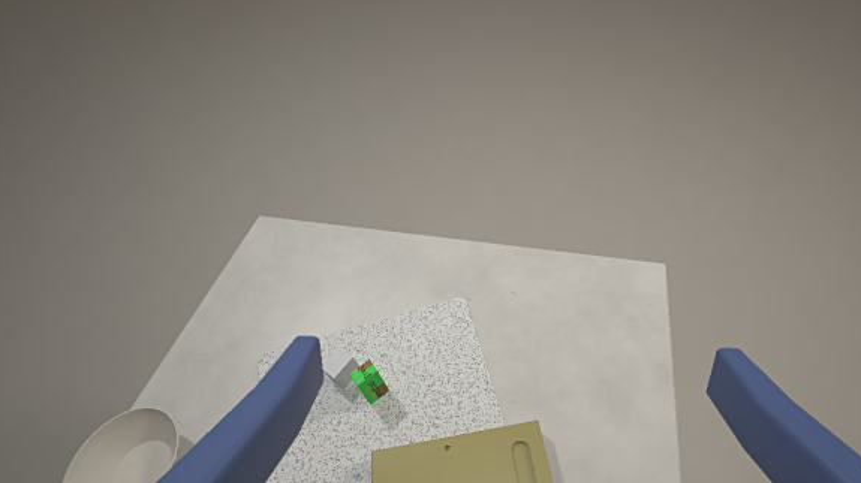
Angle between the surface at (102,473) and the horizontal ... 50°
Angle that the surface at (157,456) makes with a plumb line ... 90°
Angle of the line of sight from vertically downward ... 39°
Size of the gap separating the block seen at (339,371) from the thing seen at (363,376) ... 2 cm
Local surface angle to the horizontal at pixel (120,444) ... 51°
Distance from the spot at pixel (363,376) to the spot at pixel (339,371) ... 4 cm
